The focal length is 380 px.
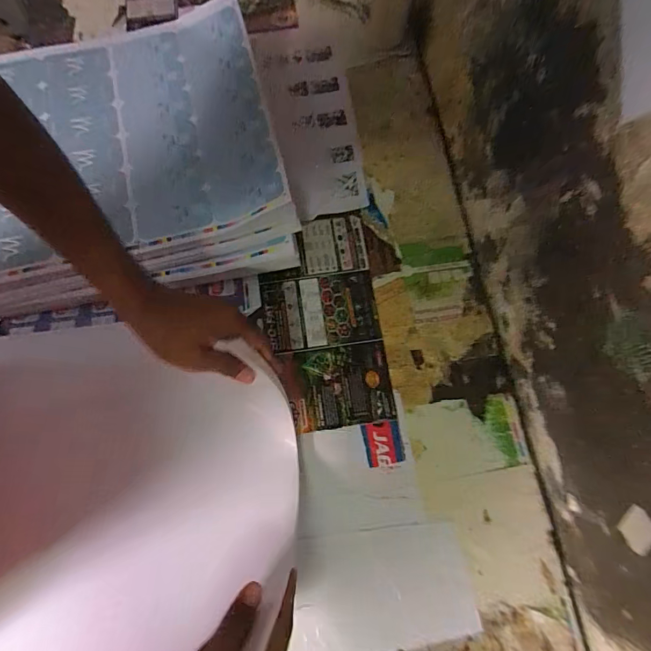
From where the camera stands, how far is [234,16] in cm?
55.5

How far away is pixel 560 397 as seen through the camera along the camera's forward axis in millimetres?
388

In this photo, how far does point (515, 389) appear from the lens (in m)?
0.453

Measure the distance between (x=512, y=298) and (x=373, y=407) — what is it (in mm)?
207

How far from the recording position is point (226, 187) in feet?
1.659

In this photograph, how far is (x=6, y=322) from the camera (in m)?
0.482

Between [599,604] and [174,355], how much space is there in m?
0.477

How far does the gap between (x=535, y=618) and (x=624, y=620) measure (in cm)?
8.1

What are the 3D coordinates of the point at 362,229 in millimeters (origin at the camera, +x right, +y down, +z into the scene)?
(50, -130, 518)

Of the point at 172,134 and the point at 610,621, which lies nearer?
the point at 610,621

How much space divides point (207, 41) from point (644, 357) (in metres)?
0.653

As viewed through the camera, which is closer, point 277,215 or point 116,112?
point 277,215

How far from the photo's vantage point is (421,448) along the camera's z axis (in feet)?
1.435

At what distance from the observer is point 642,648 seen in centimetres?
32.5

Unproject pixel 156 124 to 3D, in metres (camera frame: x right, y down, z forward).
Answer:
(-0.235, -0.280, 0.533)

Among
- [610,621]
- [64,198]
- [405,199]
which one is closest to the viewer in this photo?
[64,198]

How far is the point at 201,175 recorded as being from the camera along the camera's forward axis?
51.5cm

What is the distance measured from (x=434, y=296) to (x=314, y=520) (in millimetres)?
300

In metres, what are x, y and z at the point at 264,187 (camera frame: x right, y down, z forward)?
(-0.079, -0.180, 0.498)

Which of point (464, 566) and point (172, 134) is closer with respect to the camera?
point (464, 566)

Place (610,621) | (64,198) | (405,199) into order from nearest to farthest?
(64,198) → (610,621) → (405,199)

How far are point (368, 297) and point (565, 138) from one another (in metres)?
0.254

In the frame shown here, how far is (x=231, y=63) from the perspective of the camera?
1.821 ft
